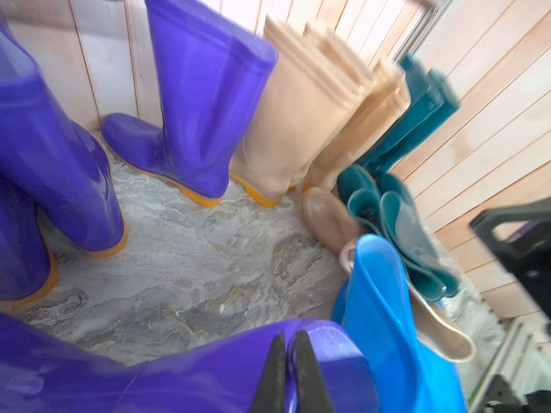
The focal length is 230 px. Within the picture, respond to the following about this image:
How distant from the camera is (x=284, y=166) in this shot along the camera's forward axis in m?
0.395

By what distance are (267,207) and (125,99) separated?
322 mm

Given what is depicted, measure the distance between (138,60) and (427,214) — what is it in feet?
2.717

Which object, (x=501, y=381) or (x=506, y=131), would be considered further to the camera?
(x=506, y=131)

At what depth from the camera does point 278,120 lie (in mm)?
353

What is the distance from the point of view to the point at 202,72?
26.6 cm

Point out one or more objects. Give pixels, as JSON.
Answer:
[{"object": "bright blue rubber boot", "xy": [388, 321]}, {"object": "purple rubber boot", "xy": [181, 374]}]

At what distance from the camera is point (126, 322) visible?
31.0 cm

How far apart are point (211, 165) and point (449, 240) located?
2.381 ft

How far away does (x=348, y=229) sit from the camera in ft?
1.402

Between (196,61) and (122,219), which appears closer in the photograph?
(196,61)

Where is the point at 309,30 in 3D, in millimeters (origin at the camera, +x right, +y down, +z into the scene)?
(52, -251, 355)

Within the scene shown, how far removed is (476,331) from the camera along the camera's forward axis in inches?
19.60

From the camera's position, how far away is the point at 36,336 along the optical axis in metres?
0.278

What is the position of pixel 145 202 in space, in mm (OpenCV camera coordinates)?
(-218, -5, 406)

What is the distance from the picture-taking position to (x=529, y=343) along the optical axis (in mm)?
531

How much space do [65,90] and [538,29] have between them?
922 mm

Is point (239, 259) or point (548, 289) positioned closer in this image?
point (548, 289)
